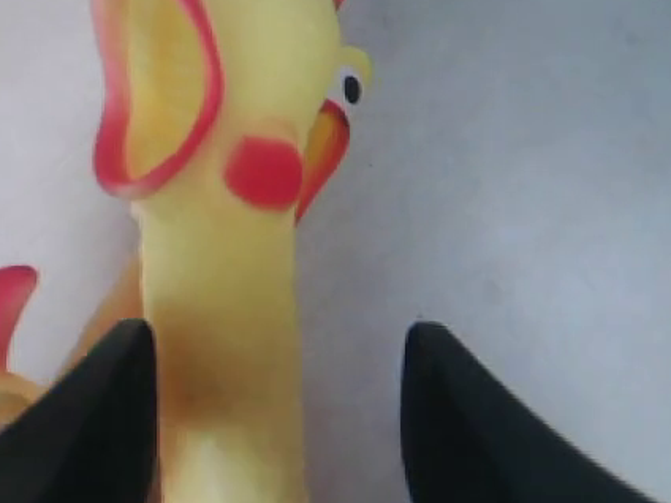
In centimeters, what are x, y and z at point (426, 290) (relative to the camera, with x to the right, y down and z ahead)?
(2.4, 1.0, 20.8)

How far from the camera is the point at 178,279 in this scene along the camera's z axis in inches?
4.53

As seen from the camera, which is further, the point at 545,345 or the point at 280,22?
the point at 545,345

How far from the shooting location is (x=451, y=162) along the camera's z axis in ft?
0.685

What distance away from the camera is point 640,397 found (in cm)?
21.4

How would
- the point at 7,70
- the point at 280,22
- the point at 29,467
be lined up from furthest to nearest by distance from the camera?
1. the point at 7,70
2. the point at 280,22
3. the point at 29,467

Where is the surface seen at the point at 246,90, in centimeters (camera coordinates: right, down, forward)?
(-1.3, -2.4, 11.4)

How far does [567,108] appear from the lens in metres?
0.212

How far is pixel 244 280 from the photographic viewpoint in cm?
11.8

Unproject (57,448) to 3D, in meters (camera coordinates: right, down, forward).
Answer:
(-0.028, 0.020, 0.080)

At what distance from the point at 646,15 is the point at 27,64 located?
0.167m

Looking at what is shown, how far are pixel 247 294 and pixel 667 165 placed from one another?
14.3cm

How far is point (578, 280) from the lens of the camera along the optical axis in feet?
0.697

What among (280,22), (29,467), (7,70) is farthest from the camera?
(7,70)

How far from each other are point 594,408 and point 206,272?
0.440 feet

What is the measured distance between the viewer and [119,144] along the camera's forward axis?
0.108 metres

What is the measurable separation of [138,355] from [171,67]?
0.041m

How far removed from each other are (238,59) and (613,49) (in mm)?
137

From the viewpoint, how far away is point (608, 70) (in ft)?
0.701

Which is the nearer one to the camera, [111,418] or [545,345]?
[111,418]

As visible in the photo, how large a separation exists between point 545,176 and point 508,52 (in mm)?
35

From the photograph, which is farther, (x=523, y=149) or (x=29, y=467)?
(x=523, y=149)

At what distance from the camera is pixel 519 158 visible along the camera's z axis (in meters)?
0.211
